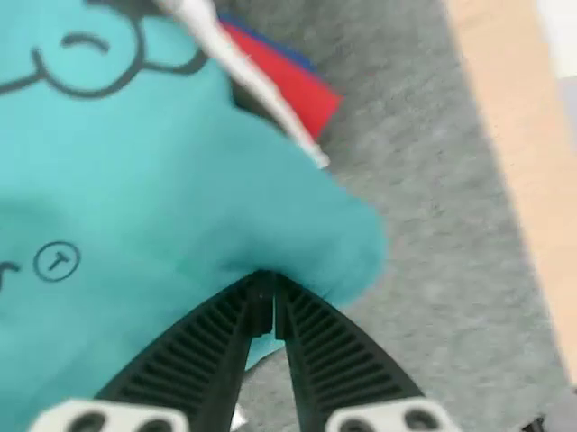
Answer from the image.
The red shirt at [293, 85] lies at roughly 16 centimeters from the camera.
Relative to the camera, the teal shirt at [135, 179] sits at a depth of 13 centimeters.
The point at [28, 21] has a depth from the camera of 11 centimeters.
